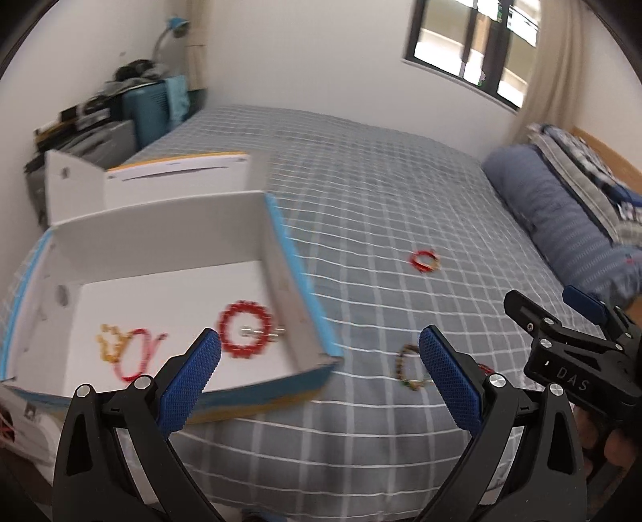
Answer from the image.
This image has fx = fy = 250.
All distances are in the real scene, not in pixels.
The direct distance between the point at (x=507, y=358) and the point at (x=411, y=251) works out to 10.9 inches.
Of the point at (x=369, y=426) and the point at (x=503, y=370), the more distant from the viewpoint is the point at (x=503, y=370).
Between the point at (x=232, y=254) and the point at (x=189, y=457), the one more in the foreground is the point at (x=189, y=457).
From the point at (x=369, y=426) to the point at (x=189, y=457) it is 7.6 inches.
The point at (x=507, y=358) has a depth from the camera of 11.8 inches.
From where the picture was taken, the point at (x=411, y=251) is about 18.2 inches away.
